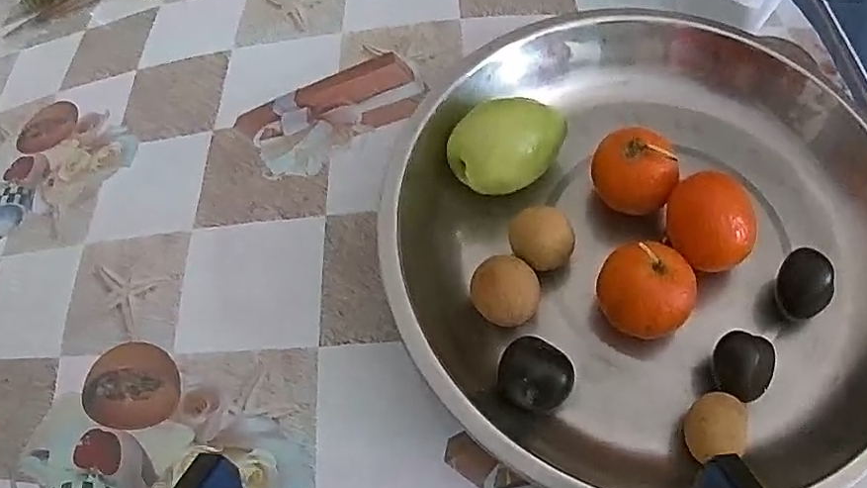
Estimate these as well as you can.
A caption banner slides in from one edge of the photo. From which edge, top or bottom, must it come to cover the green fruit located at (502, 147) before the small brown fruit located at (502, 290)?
Top

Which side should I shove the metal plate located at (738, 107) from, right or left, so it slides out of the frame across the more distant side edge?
Right

